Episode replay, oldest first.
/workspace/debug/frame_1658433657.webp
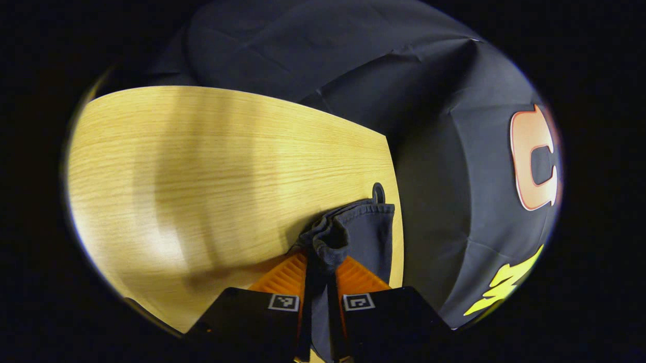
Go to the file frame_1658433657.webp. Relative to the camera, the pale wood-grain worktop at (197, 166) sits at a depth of 0.10m.
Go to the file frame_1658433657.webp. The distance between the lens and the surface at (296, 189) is 0.17m.
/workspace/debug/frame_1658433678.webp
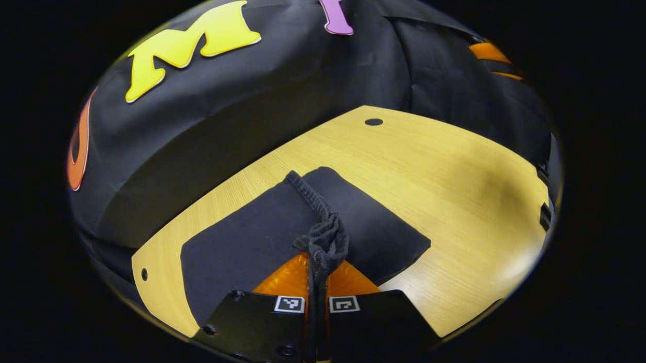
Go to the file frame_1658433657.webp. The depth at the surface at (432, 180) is 0.32m.
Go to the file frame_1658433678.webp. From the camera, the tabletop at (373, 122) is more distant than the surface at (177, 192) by 0.14m.
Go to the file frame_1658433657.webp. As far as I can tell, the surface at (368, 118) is 0.43m from the camera.
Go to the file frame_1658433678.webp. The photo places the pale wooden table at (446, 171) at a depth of 0.26m.
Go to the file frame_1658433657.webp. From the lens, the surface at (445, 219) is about 0.30m away.
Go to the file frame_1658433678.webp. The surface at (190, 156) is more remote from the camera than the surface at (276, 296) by 0.23m.
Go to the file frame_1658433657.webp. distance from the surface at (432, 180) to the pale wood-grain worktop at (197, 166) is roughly 0.41m
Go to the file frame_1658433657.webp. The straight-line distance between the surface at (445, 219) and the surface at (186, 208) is 0.45m.
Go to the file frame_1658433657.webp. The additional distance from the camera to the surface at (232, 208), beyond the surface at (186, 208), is 0.03m.
